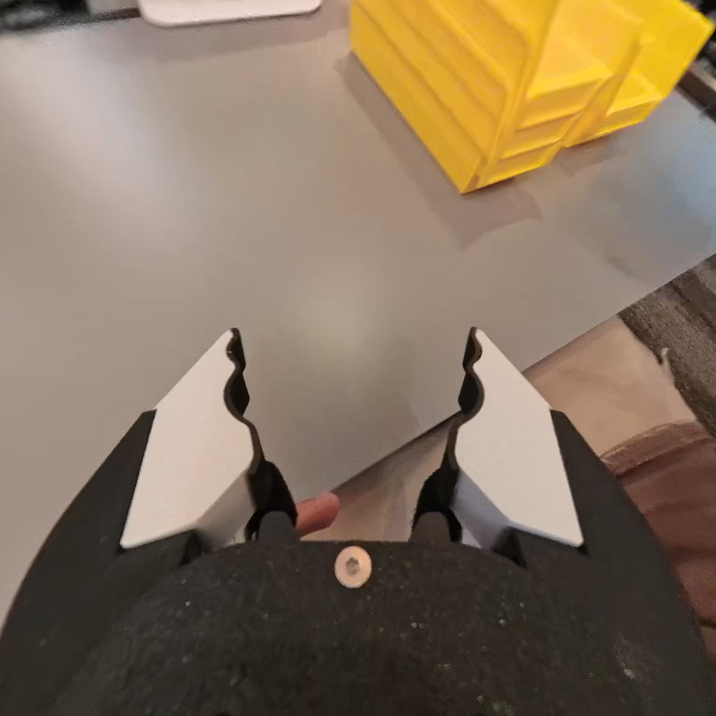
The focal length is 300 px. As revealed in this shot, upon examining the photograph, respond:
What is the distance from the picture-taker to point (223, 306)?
0.251 meters

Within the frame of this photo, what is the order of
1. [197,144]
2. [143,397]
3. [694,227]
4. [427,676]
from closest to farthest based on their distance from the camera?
[427,676]
[143,397]
[197,144]
[694,227]

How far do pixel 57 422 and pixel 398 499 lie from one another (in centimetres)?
25.4

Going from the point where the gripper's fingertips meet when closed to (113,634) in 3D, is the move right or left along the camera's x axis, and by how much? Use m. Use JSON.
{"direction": "left", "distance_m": 0.036}

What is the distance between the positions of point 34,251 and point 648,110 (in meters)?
0.641

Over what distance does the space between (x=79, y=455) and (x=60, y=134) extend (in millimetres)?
311

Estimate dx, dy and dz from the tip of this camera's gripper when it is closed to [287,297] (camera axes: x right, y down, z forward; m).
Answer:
(-0.061, -0.038, 0.108)

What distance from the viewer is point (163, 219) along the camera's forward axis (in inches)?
10.73

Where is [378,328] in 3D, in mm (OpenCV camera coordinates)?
(18, -25, 260)

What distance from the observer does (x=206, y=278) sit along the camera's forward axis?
258mm

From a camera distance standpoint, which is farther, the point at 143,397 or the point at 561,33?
the point at 561,33

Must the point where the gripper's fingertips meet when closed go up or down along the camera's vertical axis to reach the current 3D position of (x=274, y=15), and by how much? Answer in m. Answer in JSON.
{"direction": "up", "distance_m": 0.434}

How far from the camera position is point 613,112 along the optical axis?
32.2 cm

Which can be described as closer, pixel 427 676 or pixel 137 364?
pixel 427 676

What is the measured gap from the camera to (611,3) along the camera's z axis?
273mm

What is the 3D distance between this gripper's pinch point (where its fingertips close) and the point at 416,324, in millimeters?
126

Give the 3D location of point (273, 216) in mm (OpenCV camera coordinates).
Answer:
(-81, -135, 287)

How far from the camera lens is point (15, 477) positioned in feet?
0.641

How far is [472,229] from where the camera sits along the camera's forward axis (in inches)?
12.19

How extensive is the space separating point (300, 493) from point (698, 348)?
1516 mm

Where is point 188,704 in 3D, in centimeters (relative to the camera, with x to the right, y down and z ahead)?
(-2.1, 4.3, 3.7)

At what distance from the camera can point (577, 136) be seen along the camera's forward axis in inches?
13.83

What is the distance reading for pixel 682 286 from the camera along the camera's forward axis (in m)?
1.152

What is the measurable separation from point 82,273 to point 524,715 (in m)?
0.343

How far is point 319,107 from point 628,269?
38.2 cm

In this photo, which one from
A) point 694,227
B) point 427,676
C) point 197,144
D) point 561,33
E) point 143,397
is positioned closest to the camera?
point 427,676

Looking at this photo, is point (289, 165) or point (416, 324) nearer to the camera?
point (416, 324)
